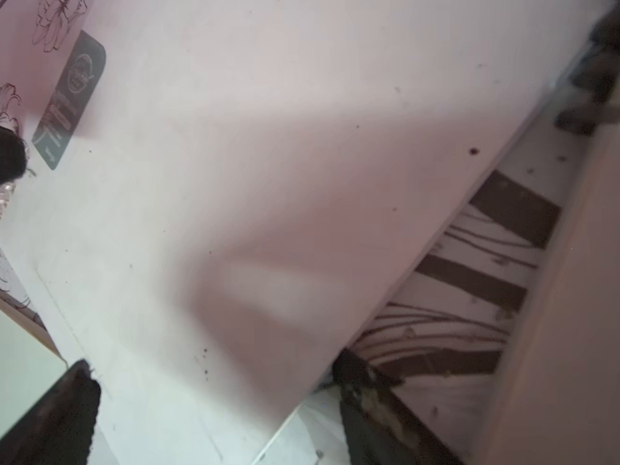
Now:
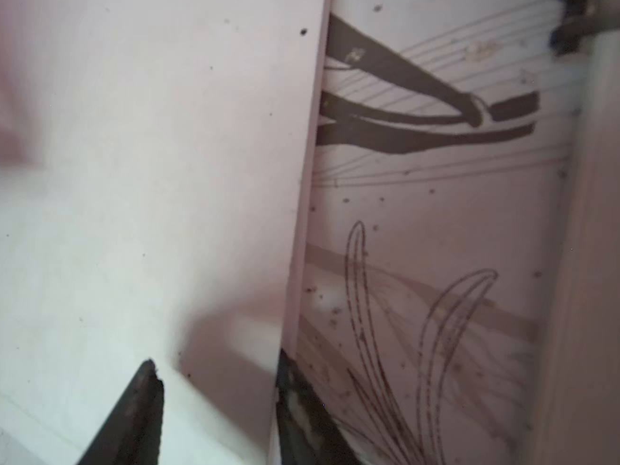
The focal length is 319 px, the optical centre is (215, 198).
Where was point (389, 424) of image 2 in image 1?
moved
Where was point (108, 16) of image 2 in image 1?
[242, 184]
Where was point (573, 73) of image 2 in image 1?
out of view
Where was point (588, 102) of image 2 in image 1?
out of view
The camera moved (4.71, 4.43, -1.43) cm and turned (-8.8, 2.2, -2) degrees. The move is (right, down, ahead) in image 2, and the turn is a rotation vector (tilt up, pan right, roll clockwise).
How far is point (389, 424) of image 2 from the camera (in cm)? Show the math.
In image 1: it moved, so can't triangulate
Estimated depth ~ 8.8 cm
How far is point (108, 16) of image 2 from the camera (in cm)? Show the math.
In image 1: (242, 184)
Lens distortion: small, but non-square pixels can throw off triangulation
Estimated depth ~ 12.3 cm
